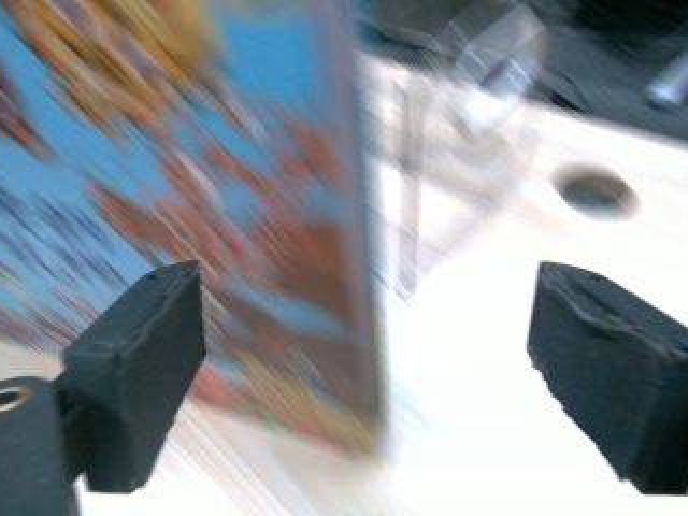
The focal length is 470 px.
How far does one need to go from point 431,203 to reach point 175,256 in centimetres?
22.3

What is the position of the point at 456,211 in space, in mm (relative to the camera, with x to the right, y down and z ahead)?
(80, -33, 336)

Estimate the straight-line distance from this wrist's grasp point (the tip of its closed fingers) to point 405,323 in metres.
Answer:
0.17

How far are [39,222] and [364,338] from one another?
0.432 ft

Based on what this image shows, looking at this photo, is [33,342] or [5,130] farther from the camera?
[33,342]

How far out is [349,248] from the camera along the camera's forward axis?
0.13 metres

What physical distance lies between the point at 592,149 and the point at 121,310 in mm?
388

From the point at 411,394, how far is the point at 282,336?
10.3 centimetres

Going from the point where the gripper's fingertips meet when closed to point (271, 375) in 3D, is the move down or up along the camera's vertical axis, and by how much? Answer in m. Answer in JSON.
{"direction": "down", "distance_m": 0.044}

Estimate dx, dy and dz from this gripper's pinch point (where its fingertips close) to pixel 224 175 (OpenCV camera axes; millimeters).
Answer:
(-37, -29, 14)

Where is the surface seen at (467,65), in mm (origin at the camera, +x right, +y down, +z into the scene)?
(77, -120, 294)

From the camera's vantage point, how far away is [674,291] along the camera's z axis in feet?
0.91

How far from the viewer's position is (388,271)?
30.4 cm

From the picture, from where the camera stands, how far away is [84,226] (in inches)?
6.59

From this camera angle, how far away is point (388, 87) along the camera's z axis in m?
0.46

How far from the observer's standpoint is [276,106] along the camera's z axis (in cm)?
10.6

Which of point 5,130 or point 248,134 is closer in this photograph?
point 248,134

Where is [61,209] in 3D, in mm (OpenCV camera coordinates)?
(-102, -17, 164)

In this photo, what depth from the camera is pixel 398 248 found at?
0.32m

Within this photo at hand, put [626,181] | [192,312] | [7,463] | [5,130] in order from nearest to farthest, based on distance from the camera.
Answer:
[7,463] → [192,312] → [5,130] → [626,181]

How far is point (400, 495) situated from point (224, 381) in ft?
0.32

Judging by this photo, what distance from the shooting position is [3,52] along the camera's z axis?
0.392ft

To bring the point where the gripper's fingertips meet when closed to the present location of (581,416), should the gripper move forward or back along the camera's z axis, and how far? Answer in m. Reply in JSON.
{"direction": "back", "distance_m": 0.035}

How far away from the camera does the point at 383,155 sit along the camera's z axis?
386 mm

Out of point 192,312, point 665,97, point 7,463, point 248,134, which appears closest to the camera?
point 7,463

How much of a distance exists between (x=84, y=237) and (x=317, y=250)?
9.7 cm
